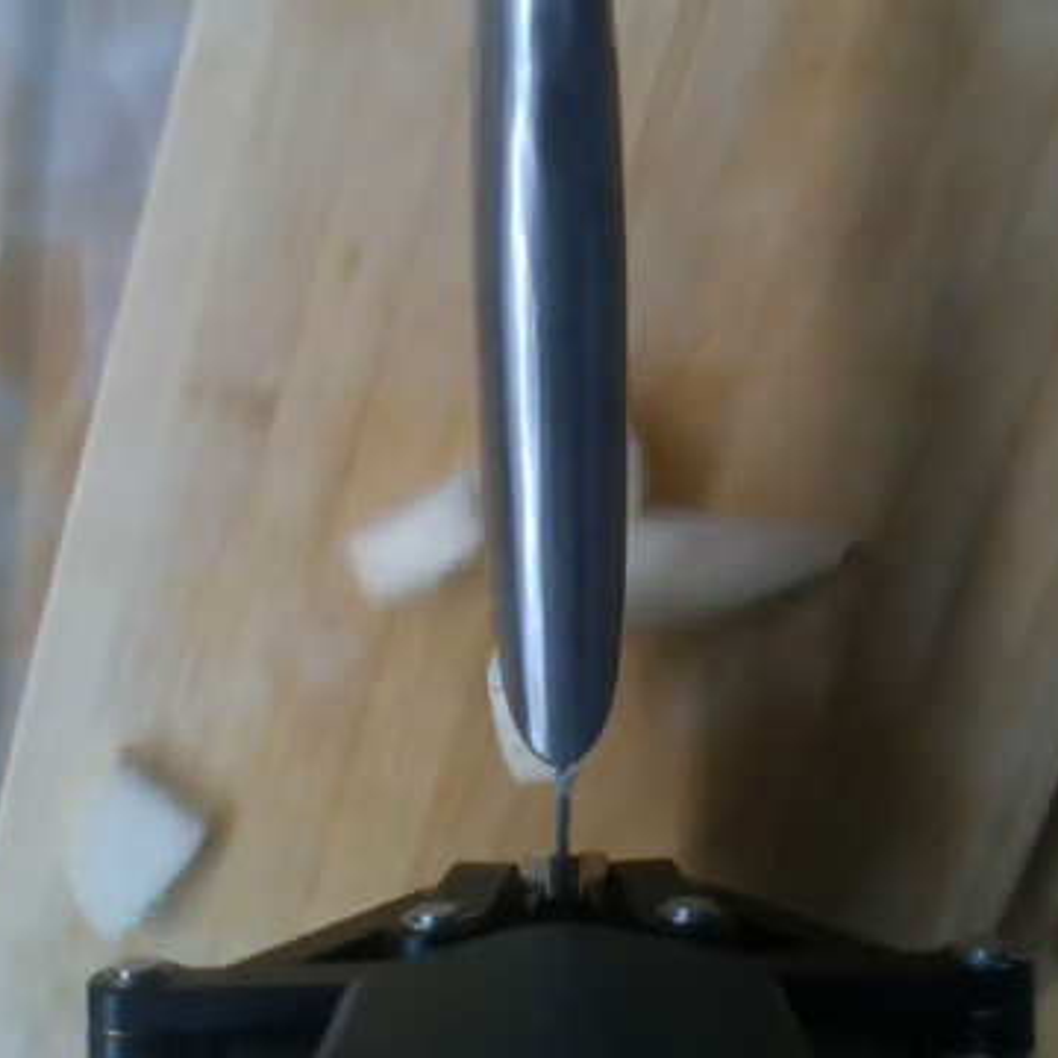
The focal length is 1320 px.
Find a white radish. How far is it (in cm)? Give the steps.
Location: (139, 836)
Edge pixels: (80, 908), (169, 791)
Span in the image = sqrt((169 - 80)^2 + (908 - 791)^2) = 147 px
True span ≈ 3.5 cm
Depth = focal length * true span / span in the image = 1320 * 3.5 / 147 = 31.4 cm
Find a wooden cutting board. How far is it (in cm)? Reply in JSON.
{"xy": [968, 192], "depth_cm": 28.3}
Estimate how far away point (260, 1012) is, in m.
0.115
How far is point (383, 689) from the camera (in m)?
0.304
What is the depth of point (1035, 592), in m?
0.298
